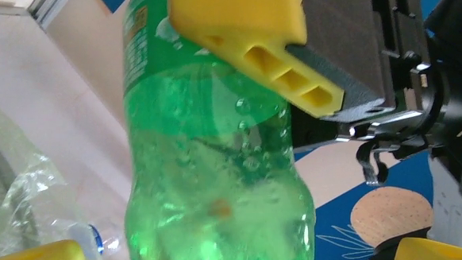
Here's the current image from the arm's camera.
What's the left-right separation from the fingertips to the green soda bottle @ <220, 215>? Left by 0.5 centimetres
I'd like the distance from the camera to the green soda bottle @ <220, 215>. 9.0 centimetres
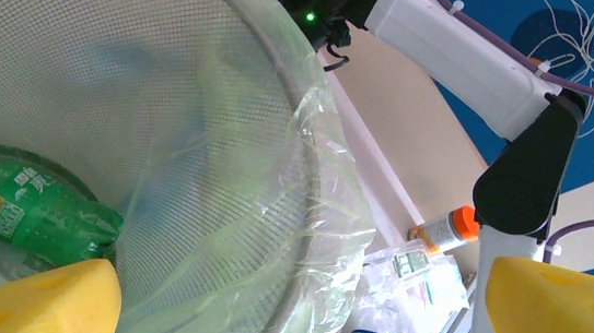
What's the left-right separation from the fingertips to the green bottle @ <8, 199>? Left by 23.1 centimetres
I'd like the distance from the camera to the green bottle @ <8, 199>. 33.8 centimetres
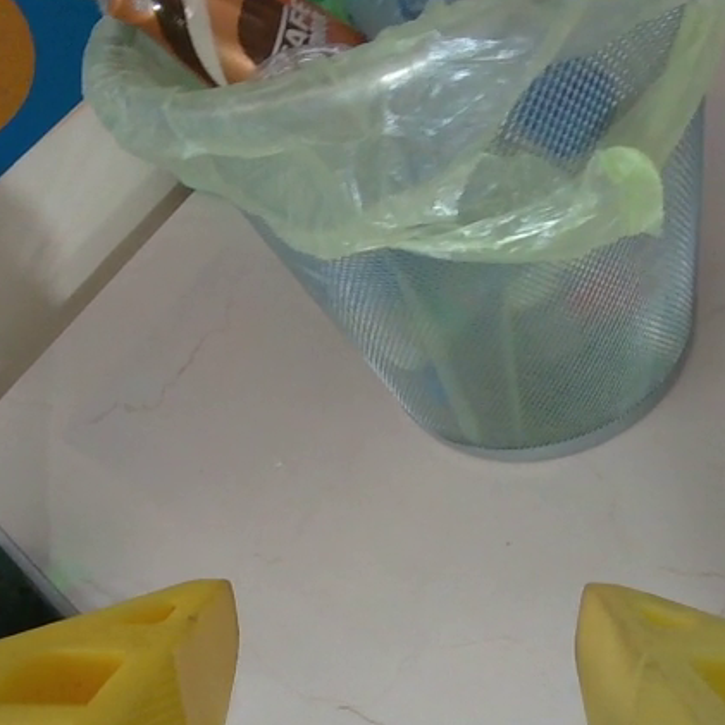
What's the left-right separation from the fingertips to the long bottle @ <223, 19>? Left by 7.7 centimetres
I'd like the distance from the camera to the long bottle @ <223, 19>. 27.9 centimetres
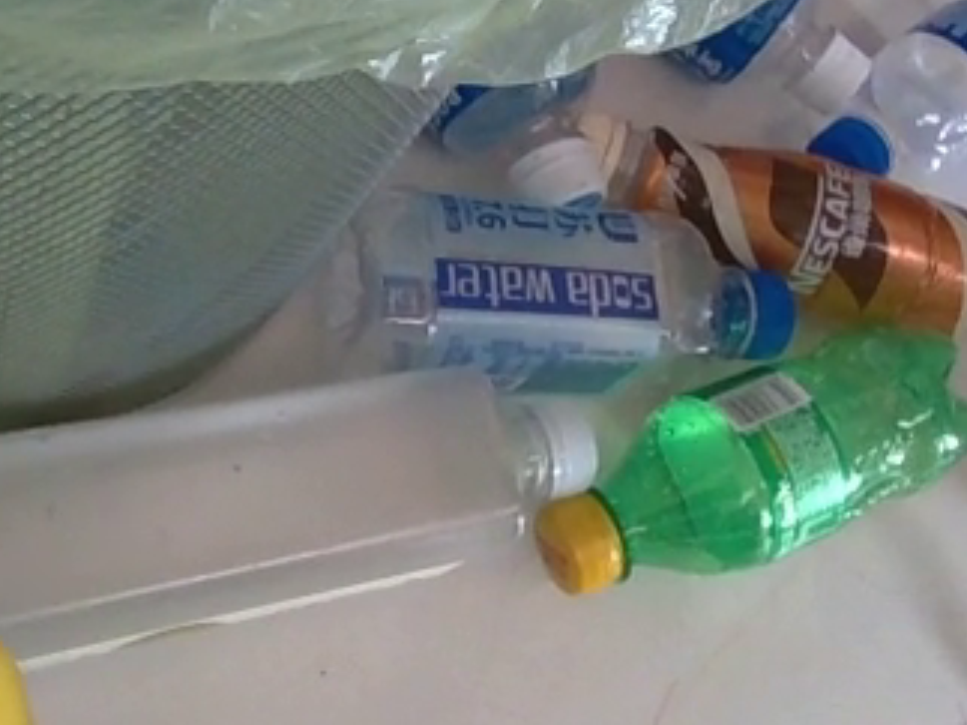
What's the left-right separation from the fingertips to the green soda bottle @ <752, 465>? Right by 8.0 centimetres
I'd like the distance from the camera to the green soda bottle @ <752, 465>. 36.4 centimetres
